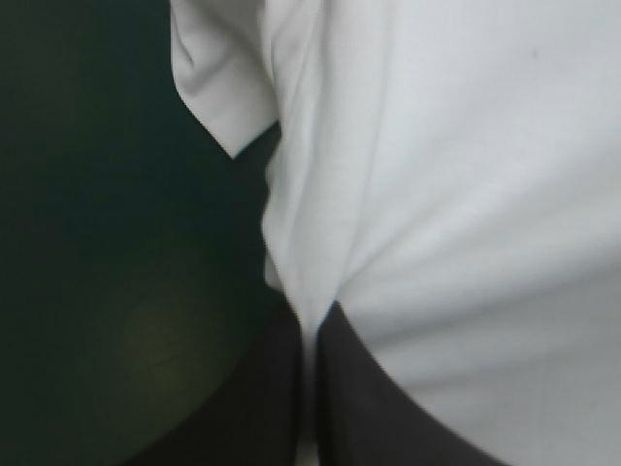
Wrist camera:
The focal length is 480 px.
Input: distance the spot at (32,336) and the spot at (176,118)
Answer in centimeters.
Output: 13.4 cm
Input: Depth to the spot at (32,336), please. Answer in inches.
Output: 9.8 in
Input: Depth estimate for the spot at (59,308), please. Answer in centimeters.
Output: 24.7 cm
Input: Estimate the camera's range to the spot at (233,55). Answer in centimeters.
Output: 23.2 cm
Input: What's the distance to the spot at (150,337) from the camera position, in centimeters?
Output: 24.5 cm
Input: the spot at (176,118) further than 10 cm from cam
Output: yes
